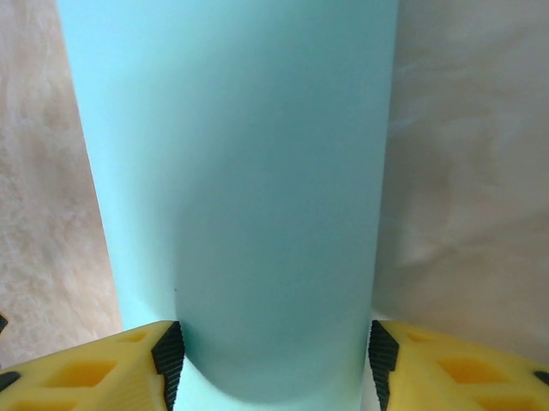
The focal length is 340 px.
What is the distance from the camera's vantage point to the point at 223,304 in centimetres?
8.8

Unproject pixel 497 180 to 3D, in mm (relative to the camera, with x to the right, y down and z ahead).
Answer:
(51, -7, 76)

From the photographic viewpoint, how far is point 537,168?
0.072 metres

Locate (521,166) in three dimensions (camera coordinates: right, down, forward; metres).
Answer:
(0.054, -0.009, 0.073)

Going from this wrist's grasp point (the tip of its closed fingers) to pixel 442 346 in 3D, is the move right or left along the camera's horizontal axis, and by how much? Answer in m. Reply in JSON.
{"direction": "right", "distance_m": 0.036}

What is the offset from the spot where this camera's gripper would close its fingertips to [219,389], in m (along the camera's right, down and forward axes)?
(-0.017, 0.017, 0.005)

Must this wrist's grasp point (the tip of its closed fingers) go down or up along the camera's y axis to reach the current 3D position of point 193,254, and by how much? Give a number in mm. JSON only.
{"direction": "up", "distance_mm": 24}

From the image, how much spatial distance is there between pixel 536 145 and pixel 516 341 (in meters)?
0.048

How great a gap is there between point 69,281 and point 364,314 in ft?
0.786

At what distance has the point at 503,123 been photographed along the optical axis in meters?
0.073

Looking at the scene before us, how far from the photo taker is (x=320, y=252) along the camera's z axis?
0.276 ft

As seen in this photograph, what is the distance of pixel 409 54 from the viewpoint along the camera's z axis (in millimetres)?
80

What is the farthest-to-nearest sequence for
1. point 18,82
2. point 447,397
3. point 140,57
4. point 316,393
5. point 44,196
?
1. point 44,196
2. point 18,82
3. point 316,393
4. point 140,57
5. point 447,397

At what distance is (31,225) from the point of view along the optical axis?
10.79 inches

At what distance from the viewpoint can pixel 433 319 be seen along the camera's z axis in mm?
94

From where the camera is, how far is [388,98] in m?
0.084

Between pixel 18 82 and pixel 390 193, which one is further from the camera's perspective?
pixel 18 82

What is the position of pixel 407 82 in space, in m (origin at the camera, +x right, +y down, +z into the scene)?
(0.033, -0.031, 0.082)

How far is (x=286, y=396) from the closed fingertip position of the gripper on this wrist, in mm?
19

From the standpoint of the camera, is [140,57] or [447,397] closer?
[447,397]

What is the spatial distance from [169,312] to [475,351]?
0.077m

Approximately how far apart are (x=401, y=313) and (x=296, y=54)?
0.252 ft

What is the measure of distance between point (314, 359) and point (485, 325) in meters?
0.045

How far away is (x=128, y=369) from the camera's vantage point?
65 mm

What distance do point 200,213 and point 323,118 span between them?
3.7 cm

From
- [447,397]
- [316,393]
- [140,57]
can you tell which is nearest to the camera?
[447,397]
